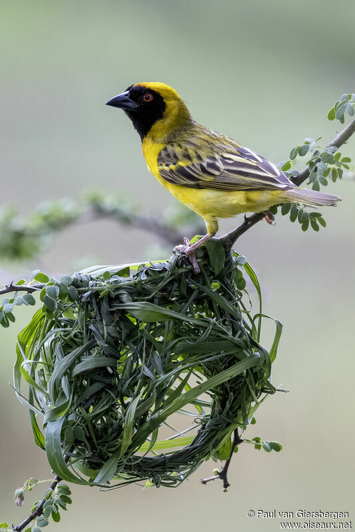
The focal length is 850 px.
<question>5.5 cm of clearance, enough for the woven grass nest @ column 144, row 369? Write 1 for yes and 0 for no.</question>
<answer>0</answer>
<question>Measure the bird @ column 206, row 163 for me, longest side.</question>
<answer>14.8 cm</answer>
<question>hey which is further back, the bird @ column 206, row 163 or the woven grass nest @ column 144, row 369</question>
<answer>The bird</answer>
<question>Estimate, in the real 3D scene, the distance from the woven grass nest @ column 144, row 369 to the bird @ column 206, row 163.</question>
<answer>15.9 cm</answer>
